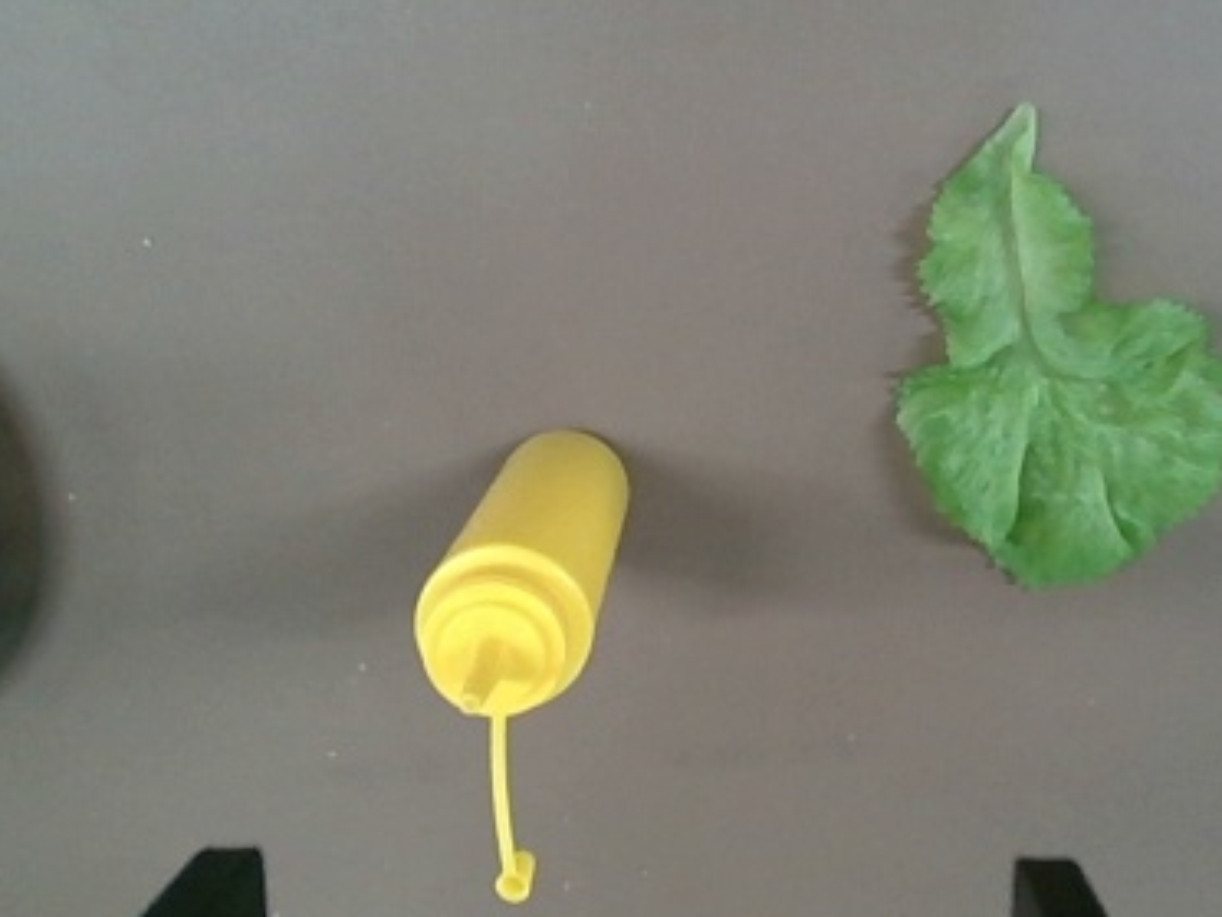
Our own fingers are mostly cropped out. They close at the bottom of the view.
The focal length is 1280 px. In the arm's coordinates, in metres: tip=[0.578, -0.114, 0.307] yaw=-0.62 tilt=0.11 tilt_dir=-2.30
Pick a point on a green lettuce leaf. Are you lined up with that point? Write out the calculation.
Green lettuce leaf: at (1072, 425)
Spot straight below the gripper: (705, 398)
Offset right in the image ≈ 0.133 m
Offset up in the image ≈ -0.009 m
Image right, in the arm's axes = (cos(yaw), sin(yaw)) = (cos(-0.62), sin(-0.62)) = (0.814, -0.581)
Image up, in the arm's axes = (-sin(yaw), cos(yaw)) = (0.581, 0.814)
Move = offset right * image right + offset up * image up = 0.133 * (0.814, -0.581) + (-0.009) * (0.581, 0.814) = (0.103, -0.085) m
New position = tip + move = (0.578, -0.114) + (0.103, -0.085) = (0.681, -0.199) m
Length of the move = sqrt(0.103^2 + (-0.085)^2) = 0.134 m
Lined up (within 0.02 m)? 0.134 >= 0.02, so no
